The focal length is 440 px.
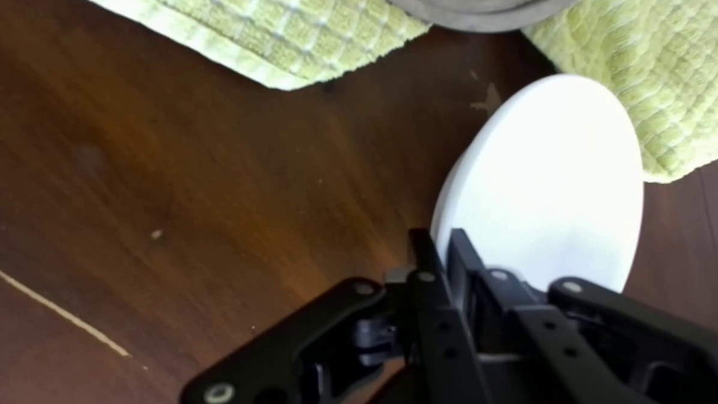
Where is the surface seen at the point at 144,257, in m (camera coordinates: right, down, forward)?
(-0.065, 0.017, 0.135)

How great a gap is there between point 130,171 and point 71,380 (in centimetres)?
6.4

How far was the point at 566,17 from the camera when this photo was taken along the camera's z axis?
0.192 meters

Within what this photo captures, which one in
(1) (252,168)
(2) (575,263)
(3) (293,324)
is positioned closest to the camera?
(3) (293,324)

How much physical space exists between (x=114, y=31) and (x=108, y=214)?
0.051 m

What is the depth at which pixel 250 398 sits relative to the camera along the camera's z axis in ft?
0.270

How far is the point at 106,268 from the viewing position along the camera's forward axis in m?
0.130

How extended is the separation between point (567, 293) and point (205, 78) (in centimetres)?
12.1

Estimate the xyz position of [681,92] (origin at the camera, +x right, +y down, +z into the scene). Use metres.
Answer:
(0.168, -0.057, 0.231)

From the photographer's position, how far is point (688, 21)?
22.9 cm

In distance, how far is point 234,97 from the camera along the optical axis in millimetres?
140

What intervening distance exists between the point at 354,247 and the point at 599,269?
13.0 centimetres

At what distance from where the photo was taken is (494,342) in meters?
0.116

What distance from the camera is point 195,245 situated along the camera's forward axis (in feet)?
0.465

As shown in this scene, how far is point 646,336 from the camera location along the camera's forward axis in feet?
0.333

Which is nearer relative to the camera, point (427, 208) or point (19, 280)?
point (19, 280)

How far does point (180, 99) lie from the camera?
0.132m

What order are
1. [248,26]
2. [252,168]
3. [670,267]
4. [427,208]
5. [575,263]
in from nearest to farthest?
[248,26]
[252,168]
[427,208]
[575,263]
[670,267]

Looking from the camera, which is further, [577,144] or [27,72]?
[577,144]

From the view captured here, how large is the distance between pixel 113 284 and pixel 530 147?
0.531ft

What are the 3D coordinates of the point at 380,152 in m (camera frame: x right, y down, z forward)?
(0.008, -0.019, 0.171)

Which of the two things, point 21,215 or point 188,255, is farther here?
point 188,255

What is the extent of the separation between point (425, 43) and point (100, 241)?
0.132 meters
